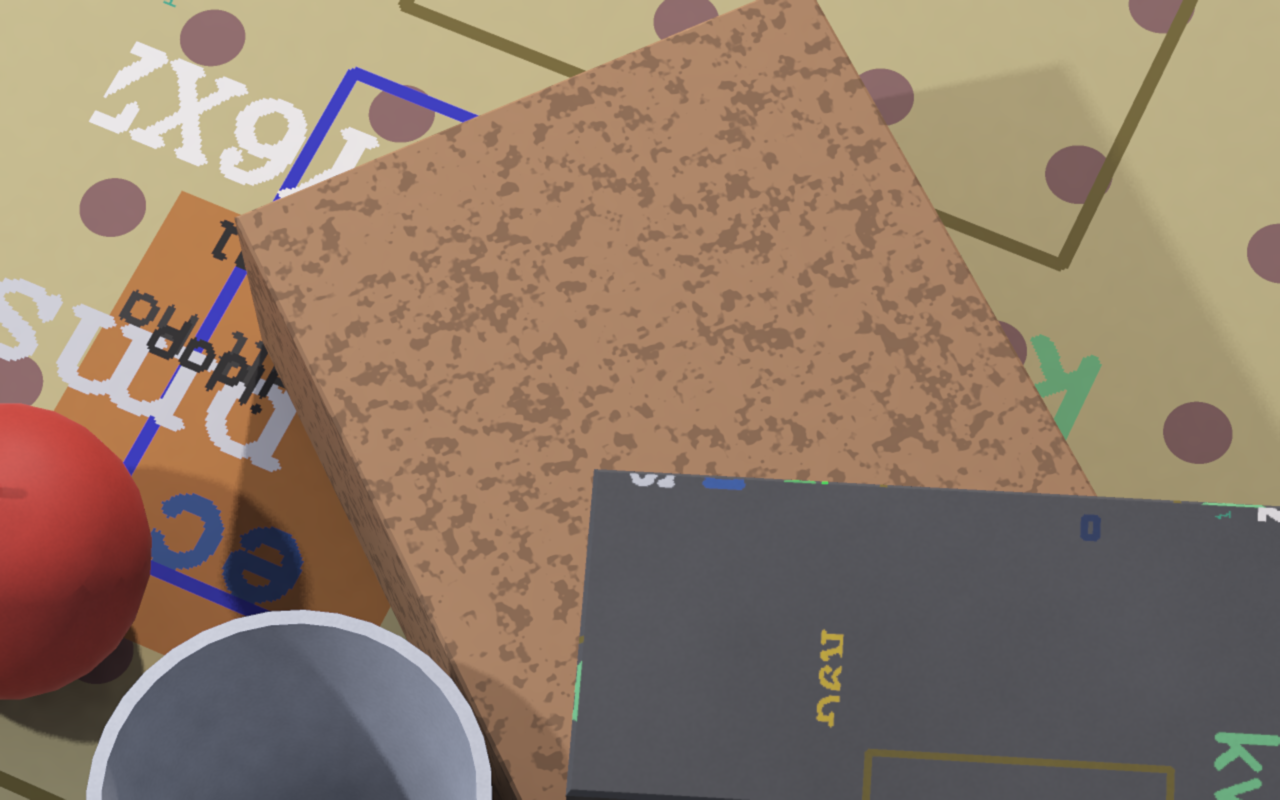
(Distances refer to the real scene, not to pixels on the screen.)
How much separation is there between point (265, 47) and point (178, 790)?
0.691 ft

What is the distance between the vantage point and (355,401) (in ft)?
3.25

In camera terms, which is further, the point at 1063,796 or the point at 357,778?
the point at 357,778

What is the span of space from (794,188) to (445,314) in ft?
0.27

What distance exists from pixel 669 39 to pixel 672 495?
0.31 metres

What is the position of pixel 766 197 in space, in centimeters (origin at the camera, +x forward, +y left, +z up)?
(100.9, -2.8, 4.4)

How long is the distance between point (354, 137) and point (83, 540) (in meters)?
0.15

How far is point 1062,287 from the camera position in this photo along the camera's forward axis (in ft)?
3.50

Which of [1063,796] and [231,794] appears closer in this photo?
[1063,796]

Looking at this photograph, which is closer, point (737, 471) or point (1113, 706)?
point (1113, 706)

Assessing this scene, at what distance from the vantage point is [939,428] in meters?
0.98

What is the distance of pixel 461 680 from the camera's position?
96.1 cm

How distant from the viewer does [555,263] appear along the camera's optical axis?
3.292ft

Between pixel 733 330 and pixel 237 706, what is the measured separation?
13.4cm

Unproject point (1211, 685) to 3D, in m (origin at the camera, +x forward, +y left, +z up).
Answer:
(0.718, -0.089, -0.044)

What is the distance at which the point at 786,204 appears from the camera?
100.8 cm

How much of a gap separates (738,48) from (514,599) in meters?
0.14

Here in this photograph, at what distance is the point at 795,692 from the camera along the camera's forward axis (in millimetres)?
720

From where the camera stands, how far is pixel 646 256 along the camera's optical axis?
1.00 meters

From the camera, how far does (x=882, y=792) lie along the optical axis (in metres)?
0.71

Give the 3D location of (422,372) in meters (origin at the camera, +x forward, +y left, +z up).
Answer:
(0.993, 0.047, 0.006)
